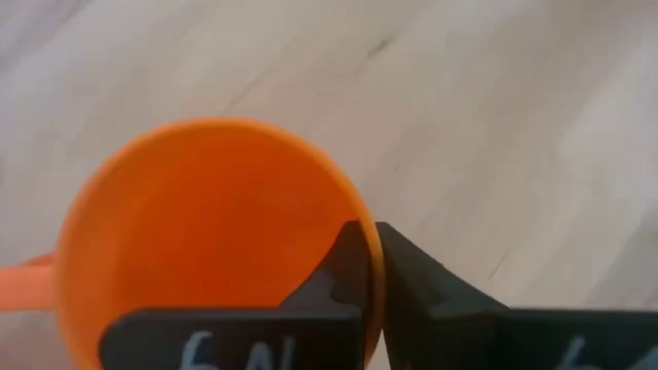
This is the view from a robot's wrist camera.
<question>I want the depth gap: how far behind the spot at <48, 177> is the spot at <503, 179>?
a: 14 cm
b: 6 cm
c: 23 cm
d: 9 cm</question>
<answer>b</answer>
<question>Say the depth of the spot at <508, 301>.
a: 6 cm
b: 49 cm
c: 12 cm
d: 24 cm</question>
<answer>d</answer>
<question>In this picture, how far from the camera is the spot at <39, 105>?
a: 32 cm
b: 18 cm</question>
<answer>b</answer>
